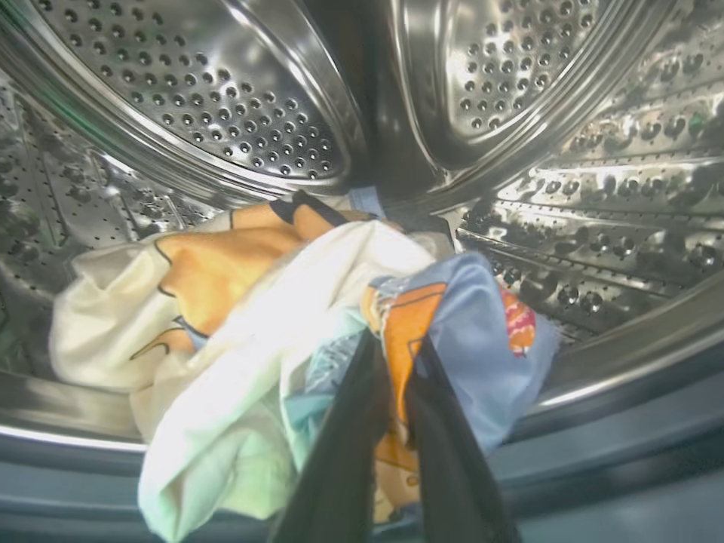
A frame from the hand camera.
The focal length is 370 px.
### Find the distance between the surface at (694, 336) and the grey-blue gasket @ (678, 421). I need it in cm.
approximately 2.6 cm

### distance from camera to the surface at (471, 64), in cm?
approximately 29.3 cm

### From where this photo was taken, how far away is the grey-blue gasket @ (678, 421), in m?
approximately 0.086 m

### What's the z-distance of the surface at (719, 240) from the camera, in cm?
approximately 17.9 cm

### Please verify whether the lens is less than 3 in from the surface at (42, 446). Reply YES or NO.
NO

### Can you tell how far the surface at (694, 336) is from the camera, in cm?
approximately 9.5 cm

